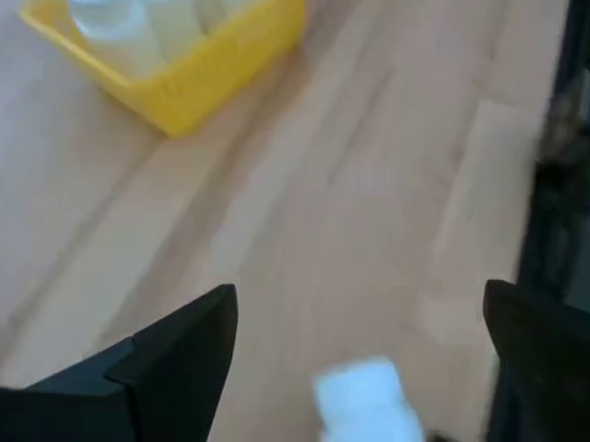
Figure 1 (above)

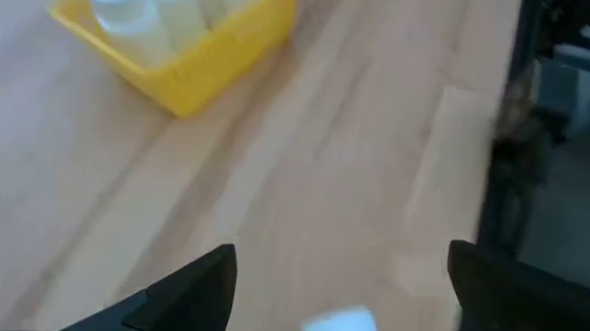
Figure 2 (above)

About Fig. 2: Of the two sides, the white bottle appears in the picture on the left.
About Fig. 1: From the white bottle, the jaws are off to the right as seen in the photo.
